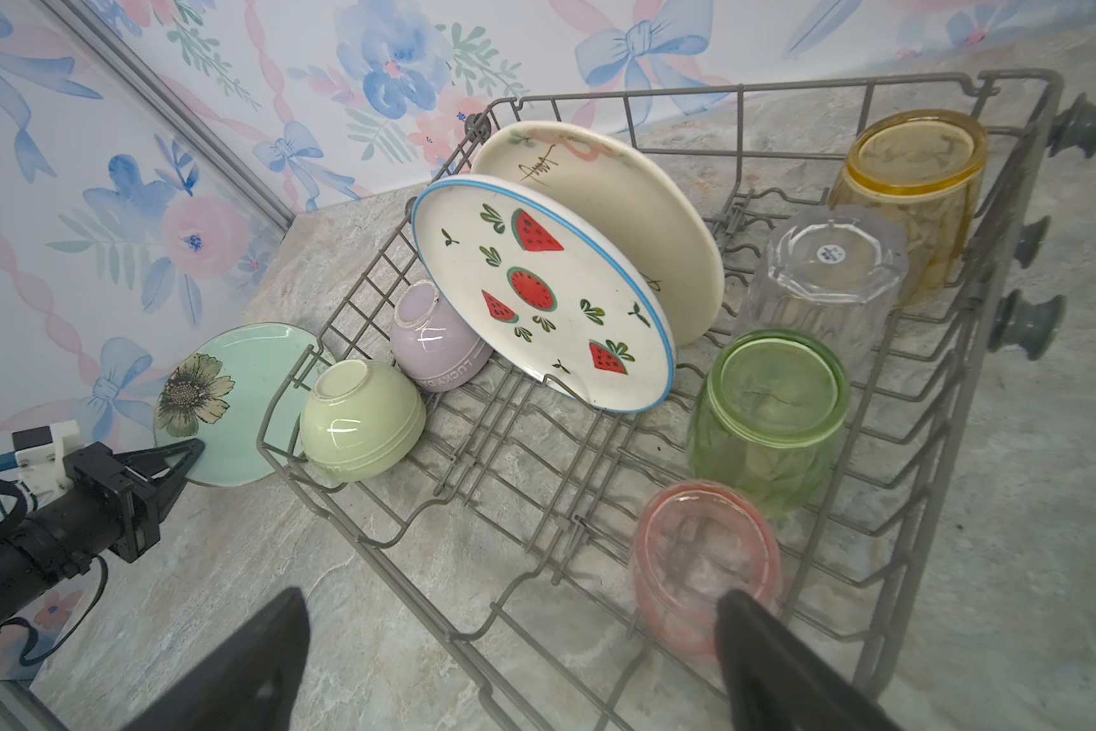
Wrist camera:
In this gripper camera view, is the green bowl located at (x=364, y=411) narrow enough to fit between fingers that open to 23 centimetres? yes
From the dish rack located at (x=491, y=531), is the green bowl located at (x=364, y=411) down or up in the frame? up
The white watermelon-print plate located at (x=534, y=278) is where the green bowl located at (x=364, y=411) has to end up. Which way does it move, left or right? right
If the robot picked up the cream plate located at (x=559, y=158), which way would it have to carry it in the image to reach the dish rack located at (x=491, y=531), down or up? down
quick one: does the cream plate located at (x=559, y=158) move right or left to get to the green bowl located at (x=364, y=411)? left
